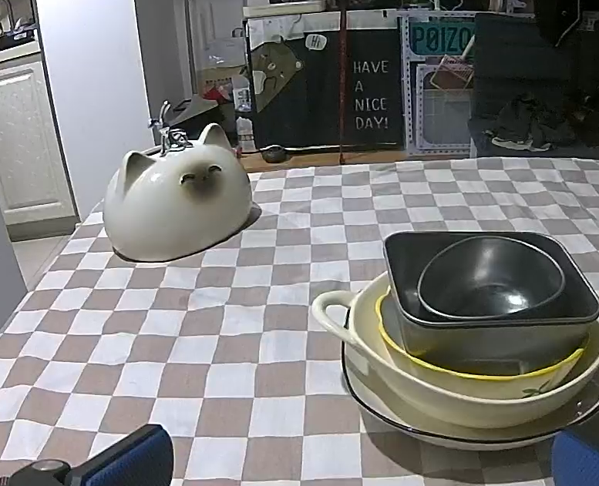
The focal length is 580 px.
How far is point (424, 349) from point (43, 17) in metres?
2.31

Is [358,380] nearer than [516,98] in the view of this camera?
Yes

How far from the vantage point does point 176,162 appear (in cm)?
62.1

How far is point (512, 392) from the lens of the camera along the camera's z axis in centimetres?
32.9

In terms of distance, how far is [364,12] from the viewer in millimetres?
2135

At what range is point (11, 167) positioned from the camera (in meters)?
2.42

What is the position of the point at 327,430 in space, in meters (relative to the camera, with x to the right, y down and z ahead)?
(0.018, 0.129, 0.382)

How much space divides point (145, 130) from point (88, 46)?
435 millimetres

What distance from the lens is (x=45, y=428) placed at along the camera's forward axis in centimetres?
40.4

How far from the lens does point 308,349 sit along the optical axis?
1.529ft

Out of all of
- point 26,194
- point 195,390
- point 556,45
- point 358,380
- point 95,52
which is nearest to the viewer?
point 358,380

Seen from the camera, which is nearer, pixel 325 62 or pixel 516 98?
pixel 516 98

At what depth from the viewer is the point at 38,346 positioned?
1.649ft

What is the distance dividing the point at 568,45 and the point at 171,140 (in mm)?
1870

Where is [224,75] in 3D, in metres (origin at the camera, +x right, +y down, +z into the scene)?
(-0.359, -0.785, 2.620)

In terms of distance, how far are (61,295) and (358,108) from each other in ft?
6.22

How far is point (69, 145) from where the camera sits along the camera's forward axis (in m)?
2.34

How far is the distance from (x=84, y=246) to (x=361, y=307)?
1.365ft

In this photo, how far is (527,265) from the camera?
0.39m

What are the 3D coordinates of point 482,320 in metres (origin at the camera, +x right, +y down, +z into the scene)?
(0.108, 0.045, 0.328)

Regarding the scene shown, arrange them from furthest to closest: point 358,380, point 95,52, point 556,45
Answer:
point 95,52 → point 556,45 → point 358,380

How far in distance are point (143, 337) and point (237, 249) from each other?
170mm
